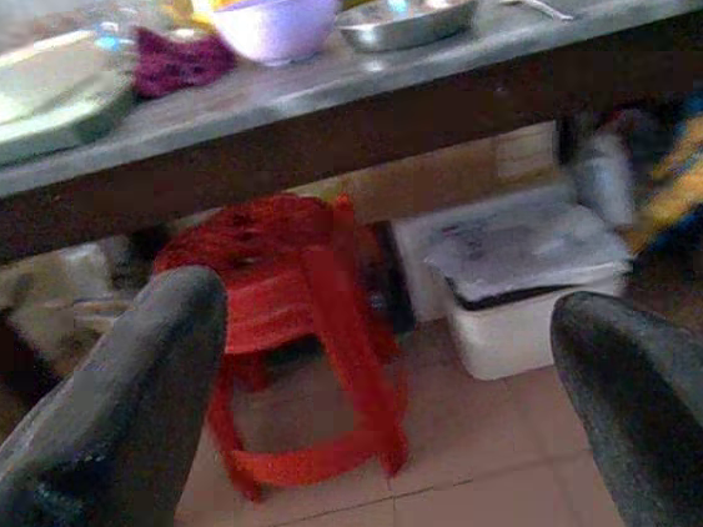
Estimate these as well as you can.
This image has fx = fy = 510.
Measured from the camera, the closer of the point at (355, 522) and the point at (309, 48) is the point at (309, 48).
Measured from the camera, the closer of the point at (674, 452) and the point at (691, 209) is the point at (674, 452).
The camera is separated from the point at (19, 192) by 46.5 centimeters.
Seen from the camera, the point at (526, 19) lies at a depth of 46.8 centimeters.
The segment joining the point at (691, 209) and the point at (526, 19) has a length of 64.8 centimeters.
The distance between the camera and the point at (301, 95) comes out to 43.6 centimeters.
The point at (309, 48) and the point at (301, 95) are 12.4 centimeters apart.
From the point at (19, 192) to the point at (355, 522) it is 71.3 centimeters.
